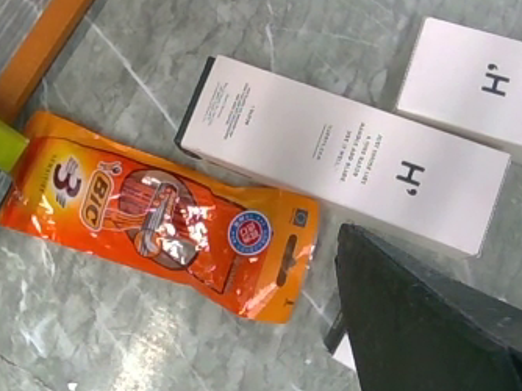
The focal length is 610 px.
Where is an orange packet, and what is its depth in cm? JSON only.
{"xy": [94, 196], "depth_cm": 35.0}
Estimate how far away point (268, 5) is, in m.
0.383
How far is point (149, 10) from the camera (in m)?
0.393
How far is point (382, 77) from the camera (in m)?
0.365
